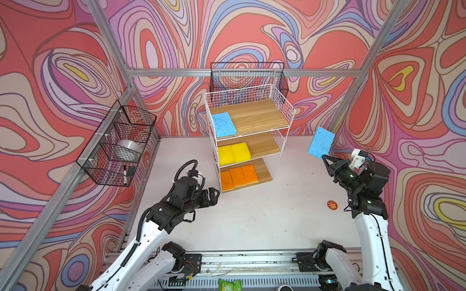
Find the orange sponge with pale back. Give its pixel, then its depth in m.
(227, 185), 0.962 m
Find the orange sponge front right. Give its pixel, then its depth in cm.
(249, 172), 101.0 cm
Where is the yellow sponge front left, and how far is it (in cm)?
(240, 151), 79.4 cm
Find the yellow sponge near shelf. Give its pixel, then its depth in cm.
(226, 156), 77.9 cm
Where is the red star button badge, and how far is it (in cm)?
(331, 204), 92.4 cm
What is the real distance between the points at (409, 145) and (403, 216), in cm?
28.2
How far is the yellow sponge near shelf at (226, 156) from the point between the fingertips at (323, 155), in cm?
40.3
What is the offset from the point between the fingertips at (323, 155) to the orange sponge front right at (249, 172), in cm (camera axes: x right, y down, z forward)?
-27.8, 9.8, 28.7
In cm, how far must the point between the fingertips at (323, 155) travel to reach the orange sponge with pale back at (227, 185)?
49.3
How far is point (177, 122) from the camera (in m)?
1.190
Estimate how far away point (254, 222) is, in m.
0.864
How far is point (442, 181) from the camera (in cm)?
57.3
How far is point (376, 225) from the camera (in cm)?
47.2
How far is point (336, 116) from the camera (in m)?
1.153
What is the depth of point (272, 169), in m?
1.068
